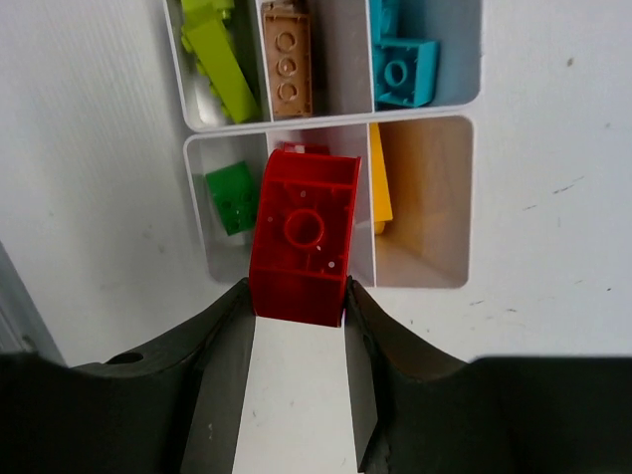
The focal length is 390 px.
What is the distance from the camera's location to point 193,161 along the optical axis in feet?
0.81

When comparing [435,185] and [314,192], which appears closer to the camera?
[314,192]

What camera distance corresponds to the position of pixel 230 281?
0.823ft

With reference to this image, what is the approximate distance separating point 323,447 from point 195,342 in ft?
1.21

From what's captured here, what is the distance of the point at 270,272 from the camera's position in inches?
5.16

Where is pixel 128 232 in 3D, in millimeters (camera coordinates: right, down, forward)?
(-146, -3, 302)

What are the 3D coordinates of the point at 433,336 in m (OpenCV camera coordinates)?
(0.117, 0.098, 0.385)

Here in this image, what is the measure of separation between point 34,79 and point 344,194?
25.7cm

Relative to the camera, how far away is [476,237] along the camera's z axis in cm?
36.3

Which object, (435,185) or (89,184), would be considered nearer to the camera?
(435,185)

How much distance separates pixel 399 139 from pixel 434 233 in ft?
0.23

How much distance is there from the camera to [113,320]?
31.8 centimetres

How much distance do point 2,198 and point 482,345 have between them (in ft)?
1.44

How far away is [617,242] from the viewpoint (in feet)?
1.30

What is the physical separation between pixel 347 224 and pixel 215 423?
7.2 centimetres

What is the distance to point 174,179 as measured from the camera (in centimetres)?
29.8

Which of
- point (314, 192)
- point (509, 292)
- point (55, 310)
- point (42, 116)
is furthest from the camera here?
point (509, 292)

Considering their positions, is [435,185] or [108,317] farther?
[108,317]

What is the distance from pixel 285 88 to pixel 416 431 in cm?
25.8

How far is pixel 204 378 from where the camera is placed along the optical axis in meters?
0.08

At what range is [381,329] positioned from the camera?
0.306ft

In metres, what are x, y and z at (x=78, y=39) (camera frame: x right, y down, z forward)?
(-0.160, -0.133, 0.262)

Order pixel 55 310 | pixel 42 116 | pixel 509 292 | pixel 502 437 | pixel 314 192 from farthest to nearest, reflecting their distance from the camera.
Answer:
pixel 509 292
pixel 55 310
pixel 42 116
pixel 314 192
pixel 502 437
